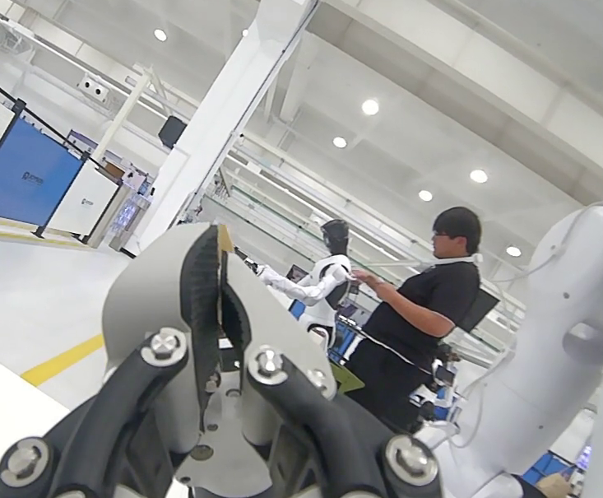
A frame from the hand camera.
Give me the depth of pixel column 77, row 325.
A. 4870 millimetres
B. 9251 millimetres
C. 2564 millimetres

C.

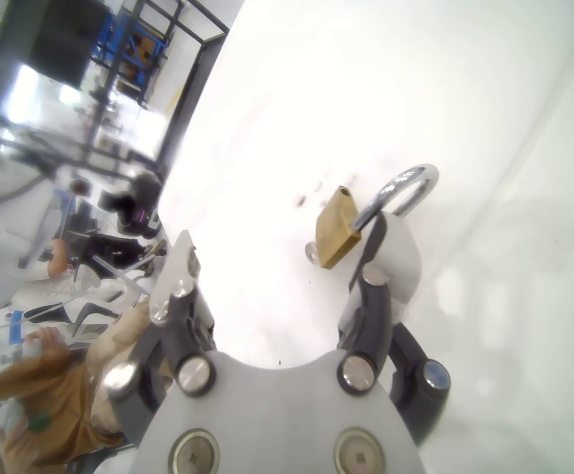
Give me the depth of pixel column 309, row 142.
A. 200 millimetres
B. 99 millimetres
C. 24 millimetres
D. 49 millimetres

A.

